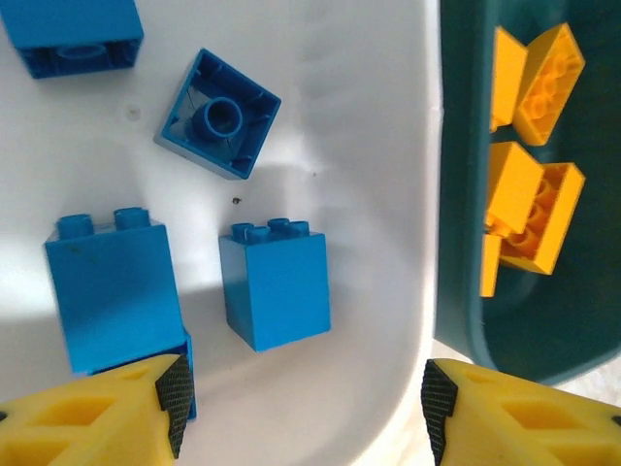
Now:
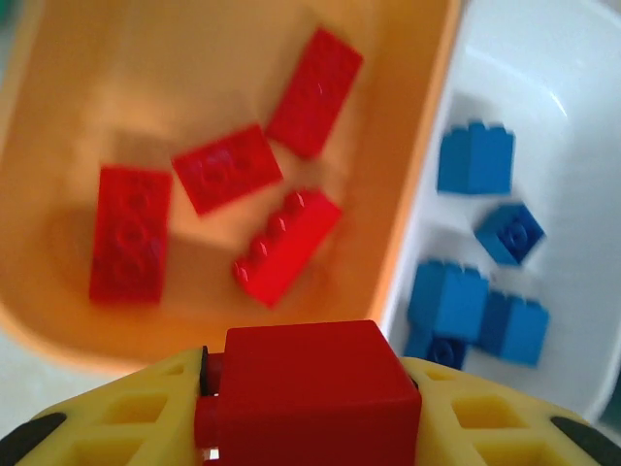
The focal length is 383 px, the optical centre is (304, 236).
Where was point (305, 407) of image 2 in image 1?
moved
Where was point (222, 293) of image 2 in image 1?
out of view
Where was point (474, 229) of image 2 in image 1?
[164, 126]
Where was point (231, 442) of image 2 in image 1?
on the gripper
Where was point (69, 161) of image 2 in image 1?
out of view
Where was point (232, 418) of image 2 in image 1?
on the gripper
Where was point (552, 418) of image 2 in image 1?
on the gripper
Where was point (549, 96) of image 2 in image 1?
out of view
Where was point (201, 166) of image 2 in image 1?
out of view
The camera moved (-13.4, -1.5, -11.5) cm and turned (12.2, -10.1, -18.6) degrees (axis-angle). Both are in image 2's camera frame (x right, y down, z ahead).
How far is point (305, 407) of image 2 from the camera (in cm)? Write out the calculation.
Match in image 1: it moved, so can't triangulate
Depth: about 6.5 cm
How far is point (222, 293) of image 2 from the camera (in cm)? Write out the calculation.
Match in image 1: out of view, so can't triangulate
Depth: about 21.4 cm
